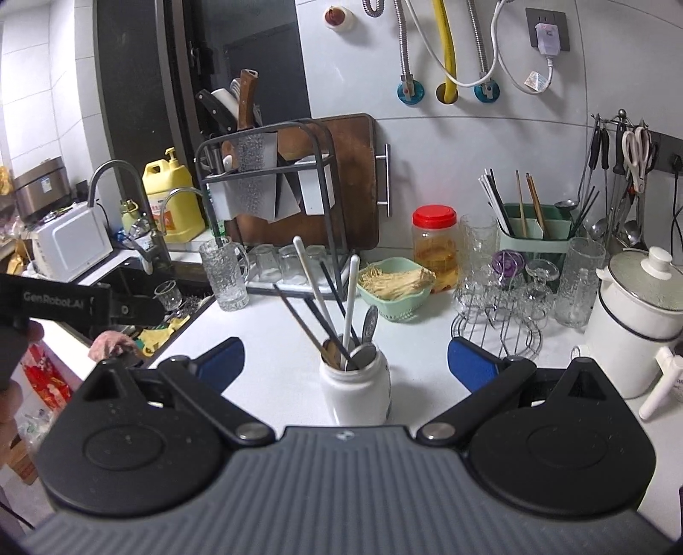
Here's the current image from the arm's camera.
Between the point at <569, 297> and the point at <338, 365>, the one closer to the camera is the point at <338, 365>.
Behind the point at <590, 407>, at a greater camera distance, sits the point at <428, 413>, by 35.0 cm.
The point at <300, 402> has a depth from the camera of 45.0 cm.
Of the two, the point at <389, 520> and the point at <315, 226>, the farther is the point at <315, 226>.
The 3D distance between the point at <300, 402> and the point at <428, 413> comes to 19.2 cm.
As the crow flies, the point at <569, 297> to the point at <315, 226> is 54.8 cm.
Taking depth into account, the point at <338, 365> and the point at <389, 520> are 32.6 cm apart.
